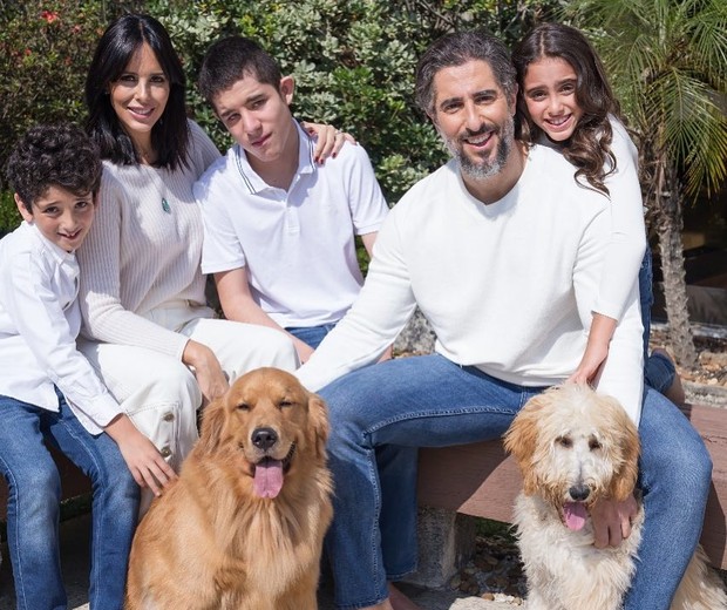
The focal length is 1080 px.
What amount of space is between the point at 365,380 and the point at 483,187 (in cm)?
78

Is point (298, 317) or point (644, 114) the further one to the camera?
point (644, 114)

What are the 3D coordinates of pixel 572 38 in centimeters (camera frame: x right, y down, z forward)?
(75, -96, 388)

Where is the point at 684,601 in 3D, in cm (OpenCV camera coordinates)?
(104, 96, 351)

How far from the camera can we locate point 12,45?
657 cm

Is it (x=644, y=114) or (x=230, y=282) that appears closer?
(x=230, y=282)

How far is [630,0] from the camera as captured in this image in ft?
20.0

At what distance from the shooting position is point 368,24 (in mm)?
6547

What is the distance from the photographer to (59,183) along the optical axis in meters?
3.73

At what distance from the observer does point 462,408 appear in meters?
3.71

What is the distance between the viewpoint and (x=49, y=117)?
6723 millimetres

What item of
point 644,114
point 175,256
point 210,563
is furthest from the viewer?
point 644,114

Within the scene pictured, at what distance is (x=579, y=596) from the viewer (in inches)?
135

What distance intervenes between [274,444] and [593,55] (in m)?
1.83

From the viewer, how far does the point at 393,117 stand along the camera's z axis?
6594 millimetres

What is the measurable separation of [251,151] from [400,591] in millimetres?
1825

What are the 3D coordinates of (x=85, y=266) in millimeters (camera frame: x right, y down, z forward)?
(-1030, -141, 3990)

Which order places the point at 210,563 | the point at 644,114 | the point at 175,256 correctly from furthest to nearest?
the point at 644,114
the point at 175,256
the point at 210,563

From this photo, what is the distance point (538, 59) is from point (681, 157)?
12.9 feet

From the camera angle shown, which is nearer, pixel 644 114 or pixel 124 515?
pixel 124 515

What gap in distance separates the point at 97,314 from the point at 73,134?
0.66m

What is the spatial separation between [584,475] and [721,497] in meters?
0.68

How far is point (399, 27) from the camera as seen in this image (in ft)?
22.3
